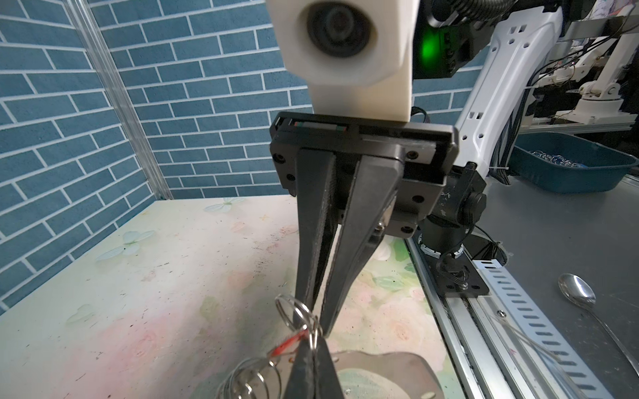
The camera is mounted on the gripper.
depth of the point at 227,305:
34.4 cm
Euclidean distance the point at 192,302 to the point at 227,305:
6.2 cm
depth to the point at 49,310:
36.8 cm
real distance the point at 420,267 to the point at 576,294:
19.1 cm
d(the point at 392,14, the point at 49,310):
58.5 cm
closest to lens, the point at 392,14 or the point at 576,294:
the point at 392,14
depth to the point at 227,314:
33.2 cm
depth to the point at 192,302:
35.6 cm
